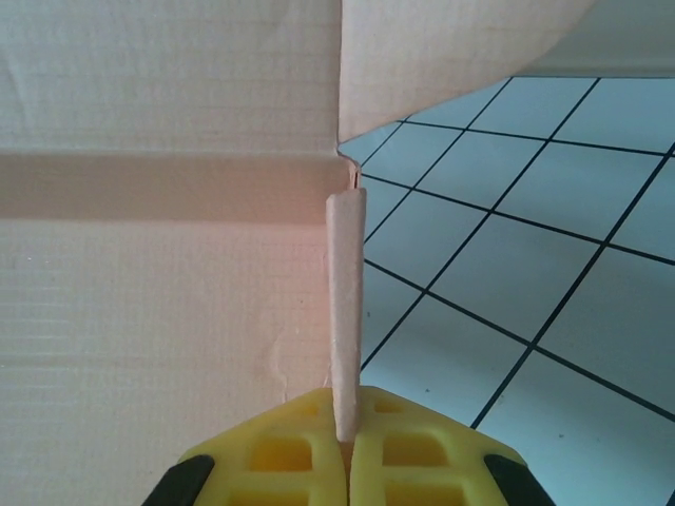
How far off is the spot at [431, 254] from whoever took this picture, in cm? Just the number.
38.7

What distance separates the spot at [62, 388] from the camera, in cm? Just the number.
11.1

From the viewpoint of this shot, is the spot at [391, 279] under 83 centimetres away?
yes

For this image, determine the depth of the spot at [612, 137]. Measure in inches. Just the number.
14.6

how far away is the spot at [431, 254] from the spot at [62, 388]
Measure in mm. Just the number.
322

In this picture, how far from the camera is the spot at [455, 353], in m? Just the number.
0.314

